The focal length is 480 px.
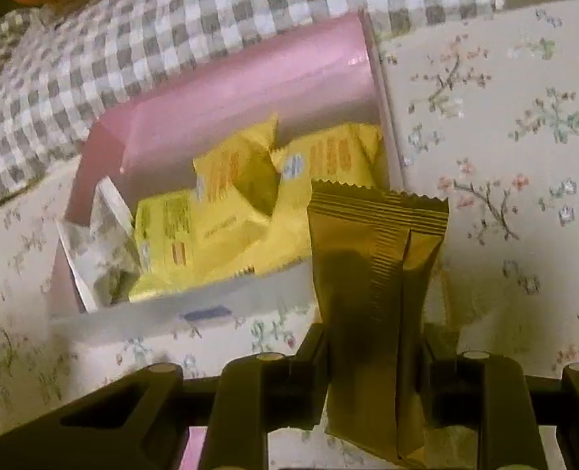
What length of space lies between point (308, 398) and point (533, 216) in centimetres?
20.1

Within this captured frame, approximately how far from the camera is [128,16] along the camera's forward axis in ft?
1.394

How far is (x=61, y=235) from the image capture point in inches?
12.91

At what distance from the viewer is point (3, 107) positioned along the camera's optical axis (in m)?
0.466

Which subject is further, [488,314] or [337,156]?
[337,156]

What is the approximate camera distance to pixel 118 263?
0.302 m

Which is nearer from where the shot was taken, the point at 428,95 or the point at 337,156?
the point at 337,156

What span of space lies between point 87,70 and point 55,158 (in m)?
0.104

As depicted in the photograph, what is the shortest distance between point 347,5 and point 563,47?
0.560ft

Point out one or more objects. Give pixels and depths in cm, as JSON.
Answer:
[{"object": "yellow packets", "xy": [231, 209], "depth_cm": 26.9}, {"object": "gold foil packet", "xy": [376, 289], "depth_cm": 11.6}, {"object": "pink box", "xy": [258, 84], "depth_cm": 38.2}]

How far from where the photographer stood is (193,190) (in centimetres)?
33.2

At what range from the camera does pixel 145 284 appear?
0.296m

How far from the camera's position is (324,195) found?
0.120 metres

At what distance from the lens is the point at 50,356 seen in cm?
35.3

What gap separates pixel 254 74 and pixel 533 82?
0.697ft

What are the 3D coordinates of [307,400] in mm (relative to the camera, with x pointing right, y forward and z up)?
(3, 98, -34)

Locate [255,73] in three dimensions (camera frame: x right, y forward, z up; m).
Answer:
(-0.030, 0.375, 0.128)

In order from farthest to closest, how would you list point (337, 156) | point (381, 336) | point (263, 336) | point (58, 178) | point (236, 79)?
point (58, 178)
point (236, 79)
point (263, 336)
point (337, 156)
point (381, 336)
